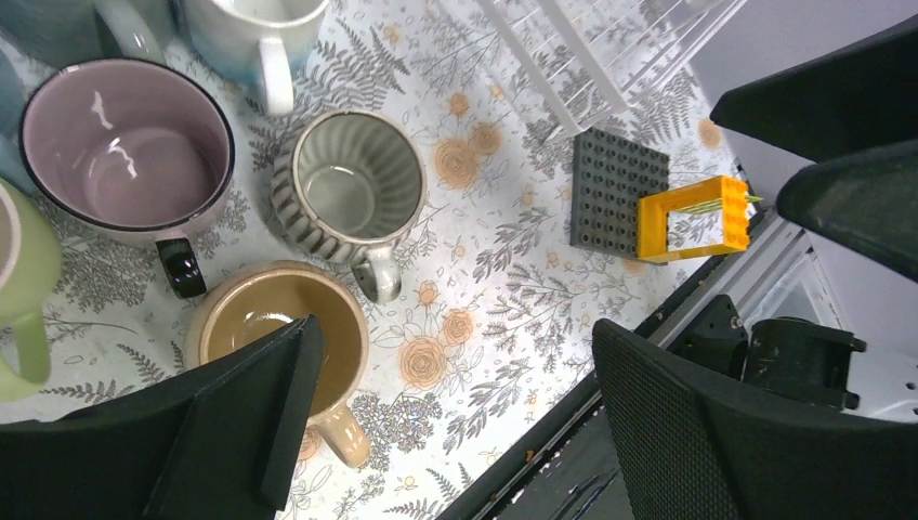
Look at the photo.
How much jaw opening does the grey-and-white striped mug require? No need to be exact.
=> The grey-and-white striped mug is approximately 88 millimetres in width.
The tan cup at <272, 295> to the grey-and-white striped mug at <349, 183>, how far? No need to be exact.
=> The grey-and-white striped mug at <349, 183> lies at a distance from the tan cup at <272, 295> of about 124 millimetres.
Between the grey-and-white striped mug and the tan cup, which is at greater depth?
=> Of the grey-and-white striped mug and the tan cup, the one with the larger depth is the grey-and-white striped mug.
